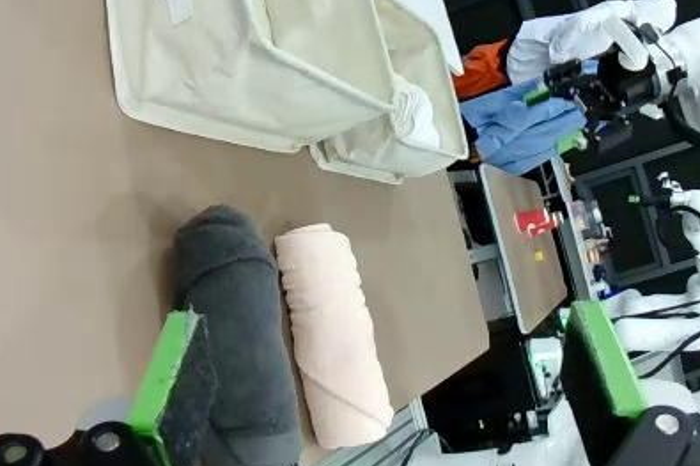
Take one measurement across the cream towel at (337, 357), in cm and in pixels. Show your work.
Physical size ≈ 21.2 cm
Endpoints: (308, 225), (357, 445)
Apparent size = √((357 - 308)² + (445 - 225)²) = 225 px
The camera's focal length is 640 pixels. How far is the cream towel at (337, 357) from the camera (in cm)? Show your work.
Depth = focal length × physical size / apparent size = 640 × 21.2 / 225 = 60.3 cm
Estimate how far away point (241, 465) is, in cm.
39.6
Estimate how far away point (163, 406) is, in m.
0.105
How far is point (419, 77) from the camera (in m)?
1.016
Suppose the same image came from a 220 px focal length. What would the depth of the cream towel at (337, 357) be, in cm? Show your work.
Depth = focal length × physical size / apparent size = 220 × 21.2 / 225 = 20.7 cm
